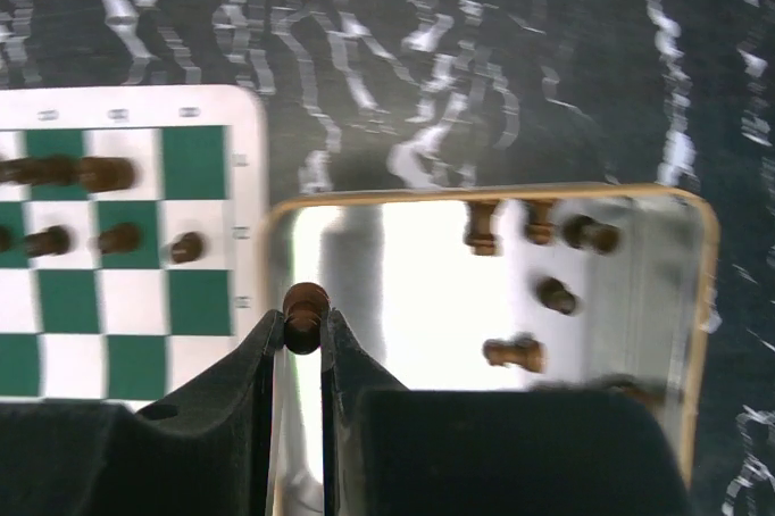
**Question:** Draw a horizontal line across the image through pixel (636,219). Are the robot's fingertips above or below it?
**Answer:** below

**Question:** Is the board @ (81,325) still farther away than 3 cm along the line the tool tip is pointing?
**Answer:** yes

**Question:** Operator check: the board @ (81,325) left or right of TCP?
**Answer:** left

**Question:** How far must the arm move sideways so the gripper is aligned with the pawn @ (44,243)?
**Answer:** 13.6 cm left

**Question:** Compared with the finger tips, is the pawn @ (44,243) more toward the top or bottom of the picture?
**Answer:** top

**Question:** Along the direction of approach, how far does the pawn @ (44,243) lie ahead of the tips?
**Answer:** 8.8 cm

